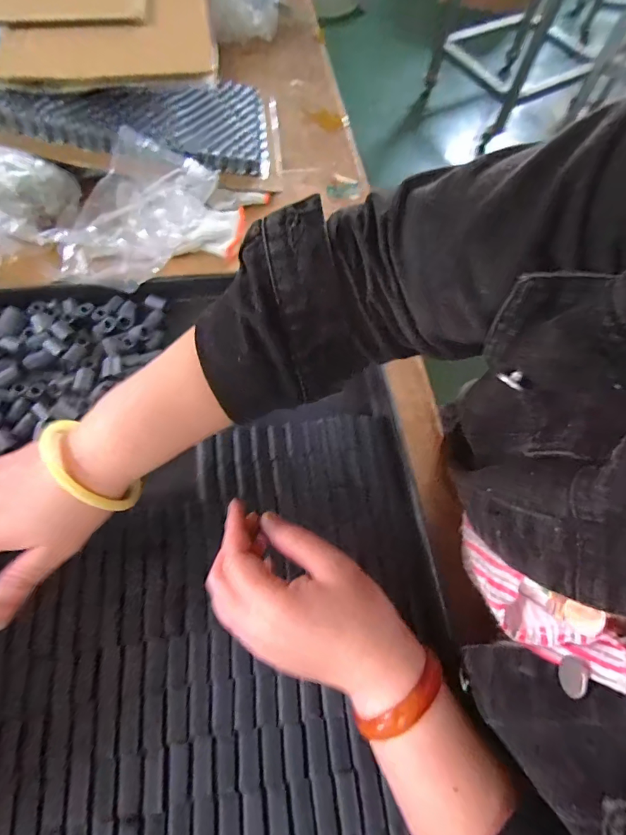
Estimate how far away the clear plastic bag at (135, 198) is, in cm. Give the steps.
Endpoints: (159, 144), (73, 284)
Real span ≈ 17.0 cm
Span in the image = √((159 − 73)² + (284 − 144)²) = 164 px
Focal length ≈ 430 px
Depth = focal length × real span / span in the image = 430 × 17.0 / 164 = 44.6 cm
